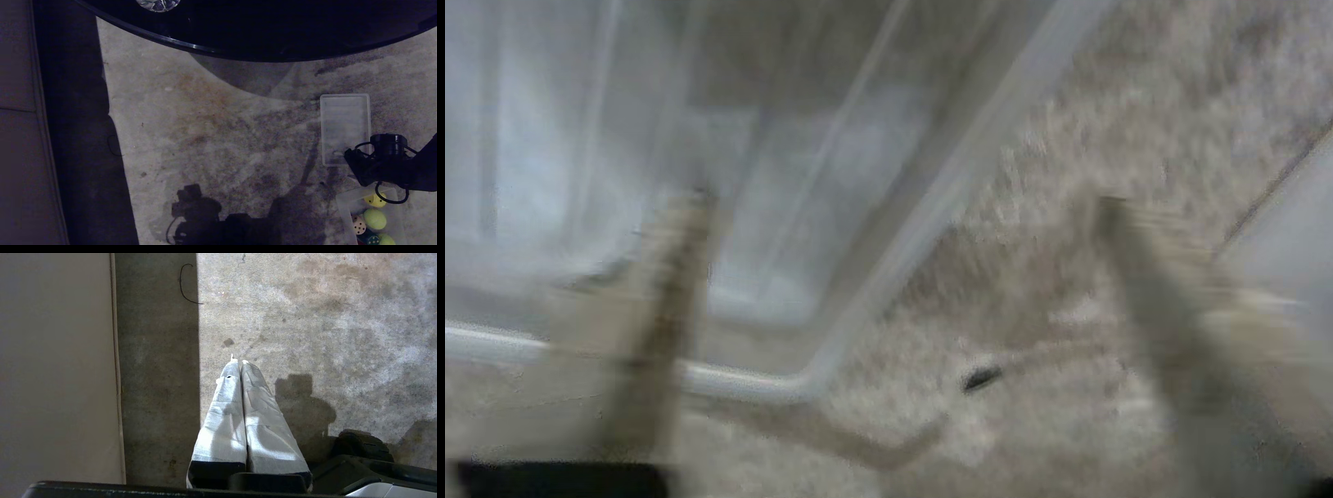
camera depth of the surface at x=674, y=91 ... 0.111 m.
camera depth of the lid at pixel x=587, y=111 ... 0.111 m.
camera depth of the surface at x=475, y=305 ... 0.144 m.
